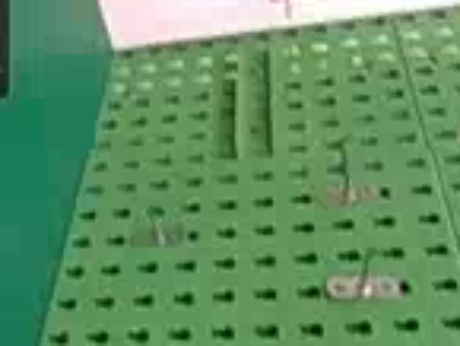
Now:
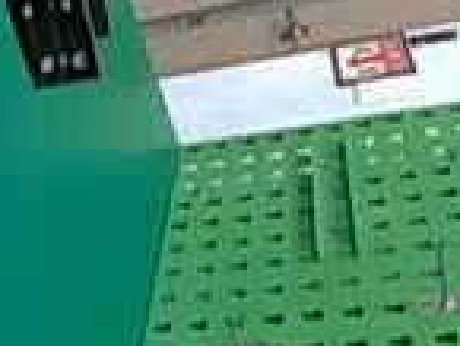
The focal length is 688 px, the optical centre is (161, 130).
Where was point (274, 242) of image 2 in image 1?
[196, 140]
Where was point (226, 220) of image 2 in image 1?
[154, 120]
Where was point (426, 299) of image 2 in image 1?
[330, 191]
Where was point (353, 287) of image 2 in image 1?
[266, 180]
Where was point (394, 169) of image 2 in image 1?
[314, 76]
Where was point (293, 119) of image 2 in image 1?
[225, 27]
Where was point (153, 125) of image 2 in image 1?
[88, 30]
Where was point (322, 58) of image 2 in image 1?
out of view
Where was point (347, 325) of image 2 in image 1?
[256, 213]
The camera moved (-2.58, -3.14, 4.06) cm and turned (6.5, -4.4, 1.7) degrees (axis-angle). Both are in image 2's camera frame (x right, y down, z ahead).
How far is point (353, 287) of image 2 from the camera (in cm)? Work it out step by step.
Same point in image 1: (266, 180)
Lens distortion: small
Without the rotation = (266, 180) rotated by (-6.5, 4.4, -1.7) degrees = (326, 257)
Parallax in y = 257 − 287 = -30 px
Pixels from centre = 257 − 130 = 127 px
Depth = (focal length × move down − pixels from centre × move ahead) / parallax = (688 × (-3.14) − 127 × 4.06) / (-30) = (-2160.32 − 515.62) / (-30) = -2675.94 / (-30) = 89.2 cm
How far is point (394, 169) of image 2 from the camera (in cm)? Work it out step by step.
Same point in image 1: (314, 76)
Lens distortion: small
Without the rotation = (314, 76) rotated by (-6.5, 4.4, -1.7) degrees = (369, 149)
Parallax in x = 369 − 394 = -25 px
Pixels from centre = 369 − 161 = 208 px
Depth = (focal length × move right − pixels from centre × move ahead) / parallax = (688 × (-2.58) − 208 × 4.06) / (-25) = (-1775.04 − 844.48) / (-25) = -2619.52 / (-25) = 104.8 cm
